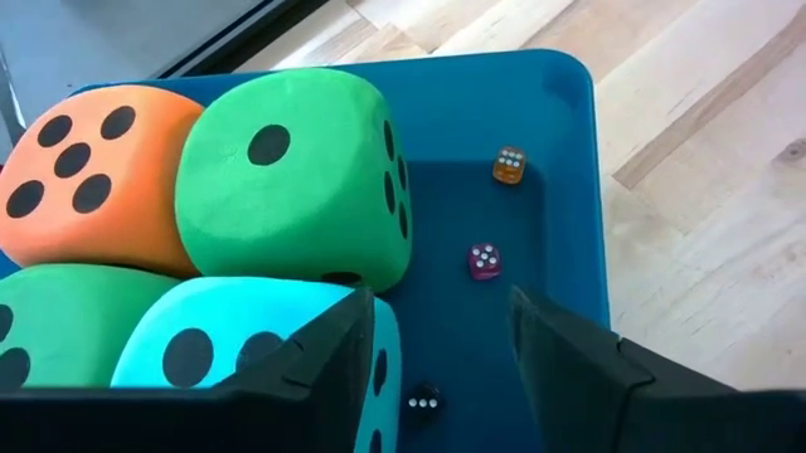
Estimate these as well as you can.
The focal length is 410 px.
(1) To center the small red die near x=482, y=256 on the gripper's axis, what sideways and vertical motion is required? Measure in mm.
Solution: right 26, then down 24
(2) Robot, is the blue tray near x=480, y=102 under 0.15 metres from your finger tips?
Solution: yes
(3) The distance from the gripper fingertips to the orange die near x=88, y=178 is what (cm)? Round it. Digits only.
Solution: 15
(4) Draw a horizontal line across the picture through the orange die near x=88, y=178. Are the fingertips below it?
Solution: yes
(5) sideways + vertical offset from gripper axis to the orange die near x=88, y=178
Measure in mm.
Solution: left 134, then up 21
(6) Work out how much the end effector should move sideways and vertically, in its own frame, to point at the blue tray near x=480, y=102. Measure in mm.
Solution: right 23, then up 47
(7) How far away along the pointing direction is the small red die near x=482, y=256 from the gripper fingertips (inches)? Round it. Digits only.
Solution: 3
